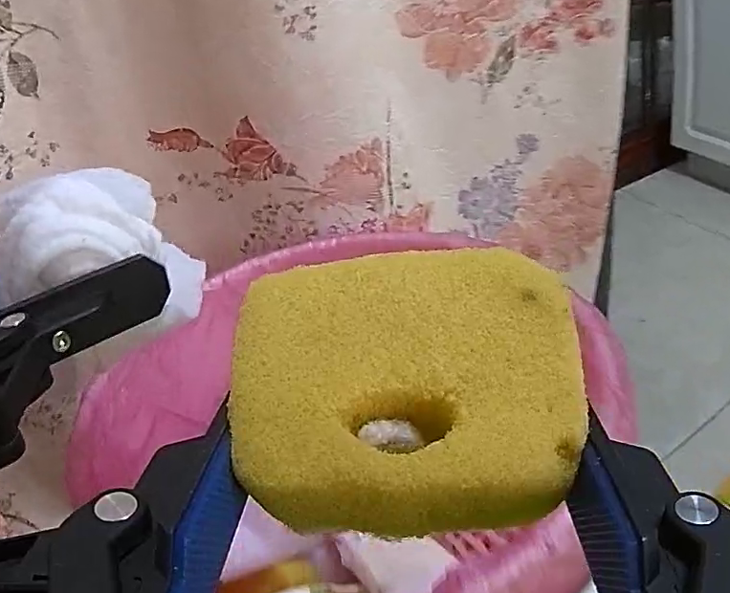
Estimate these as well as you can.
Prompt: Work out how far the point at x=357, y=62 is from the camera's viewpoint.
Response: Roughly 34.7 cm.

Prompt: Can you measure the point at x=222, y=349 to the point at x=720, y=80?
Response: Roughly 170.5 cm.

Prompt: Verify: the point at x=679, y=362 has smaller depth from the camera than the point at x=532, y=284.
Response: No.

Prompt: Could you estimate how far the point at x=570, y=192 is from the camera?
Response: Roughly 51.2 cm.

